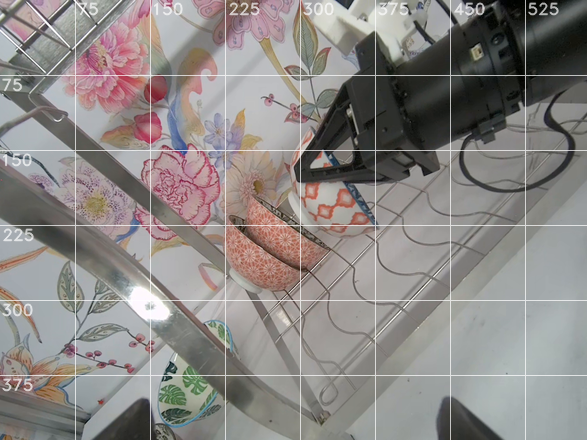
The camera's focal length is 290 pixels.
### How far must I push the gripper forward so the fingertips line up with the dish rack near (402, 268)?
22.5 cm.

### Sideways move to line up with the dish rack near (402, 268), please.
Right: 12.0 cm.

